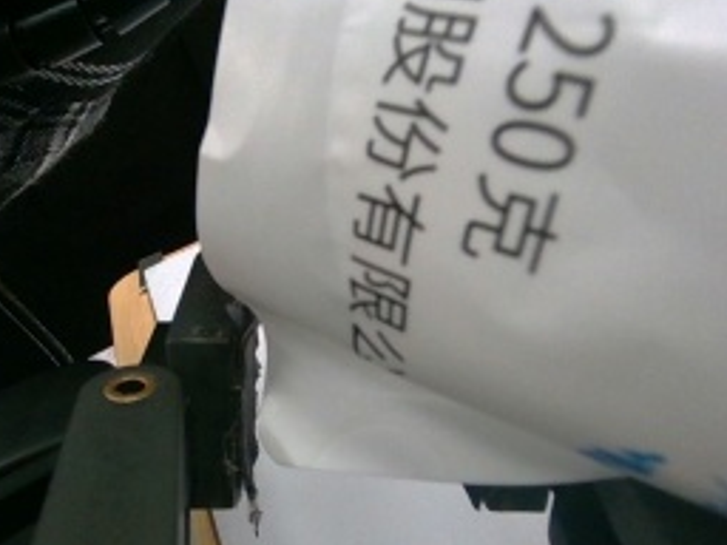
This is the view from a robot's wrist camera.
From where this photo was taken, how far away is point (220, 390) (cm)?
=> 8.1
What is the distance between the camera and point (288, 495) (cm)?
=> 23.6
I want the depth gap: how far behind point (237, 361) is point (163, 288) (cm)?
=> 32.8
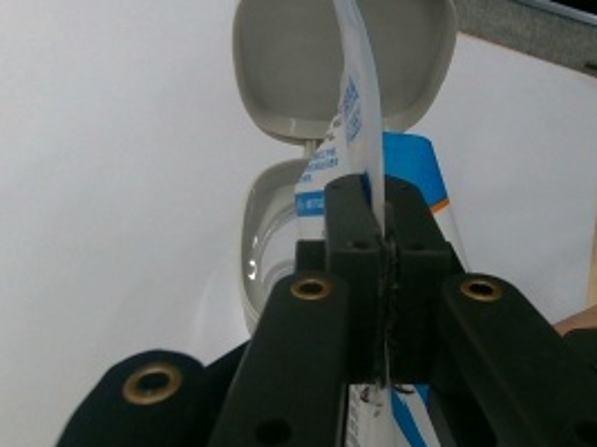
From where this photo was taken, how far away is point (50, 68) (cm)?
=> 35.7
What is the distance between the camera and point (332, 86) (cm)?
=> 18.3
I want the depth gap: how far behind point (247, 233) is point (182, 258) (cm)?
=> 10.3
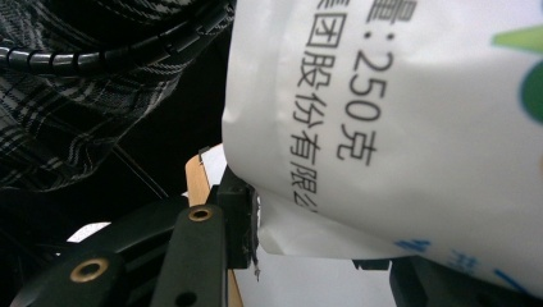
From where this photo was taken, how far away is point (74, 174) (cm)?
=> 28.3
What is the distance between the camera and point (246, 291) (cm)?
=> 21.5
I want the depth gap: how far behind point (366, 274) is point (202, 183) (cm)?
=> 19.7
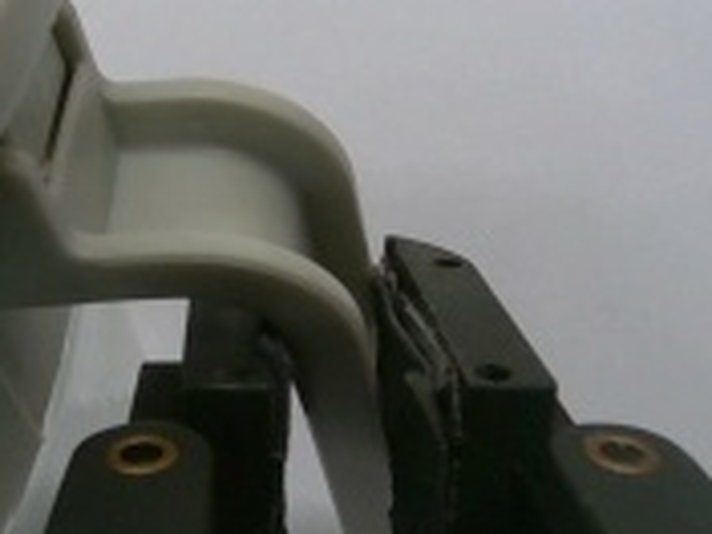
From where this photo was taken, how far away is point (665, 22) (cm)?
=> 23.3
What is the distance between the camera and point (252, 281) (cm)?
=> 8.0
